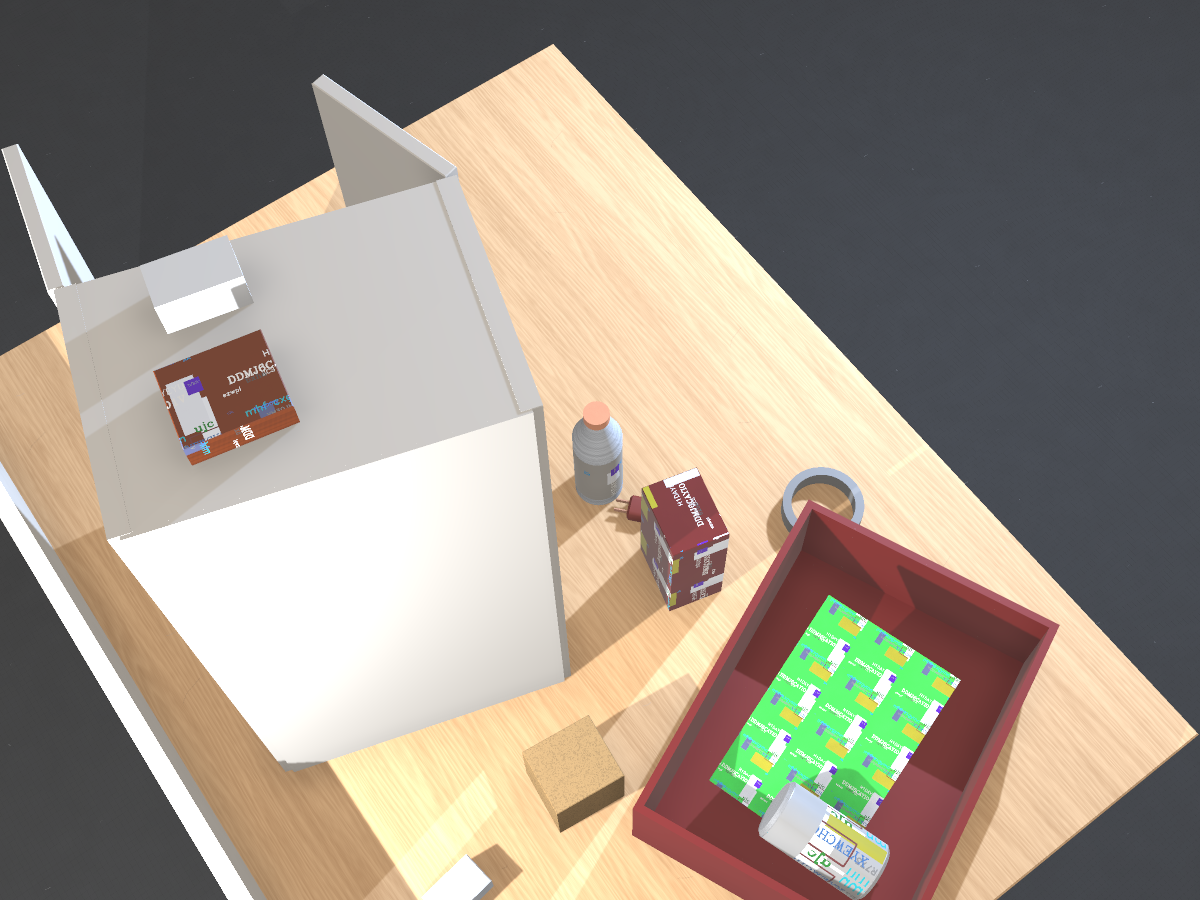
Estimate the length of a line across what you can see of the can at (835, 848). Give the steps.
Real size ~ 12.9 cm
Endpoints: (770, 804), (878, 878)
Size in pixels = sqrt((878 - 770)**2 + (878 - 804)**2) = 131 px
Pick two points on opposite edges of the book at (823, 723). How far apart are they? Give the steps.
Real size ~ 16.1 cm
Endpoints: (768, 688), (899, 773)
Size in pixels = sqrt((899 - 768)**2 + (773 - 688)**2) = 156 px
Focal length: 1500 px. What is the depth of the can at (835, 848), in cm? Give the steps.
Distance = focal length * real size / size in pixels = 1500 * 12.9 / 131 = 147.7 cm
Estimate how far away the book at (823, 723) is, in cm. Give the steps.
Distance = focal length * real size / size in pixels = 1500 * 16.1 / 156 = 154.8 cm
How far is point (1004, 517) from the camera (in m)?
2.69
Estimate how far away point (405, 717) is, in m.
1.64
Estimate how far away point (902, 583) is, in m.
1.71
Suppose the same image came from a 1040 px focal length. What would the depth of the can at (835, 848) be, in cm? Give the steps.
Distance = focal length * real size / size in pixels = 1040 * 12.9 / 131 = 102.4 cm
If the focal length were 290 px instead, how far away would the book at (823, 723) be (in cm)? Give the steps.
Distance = focal length * real size / size in pixels = 290 * 16.1 / 156 = 29.9 cm
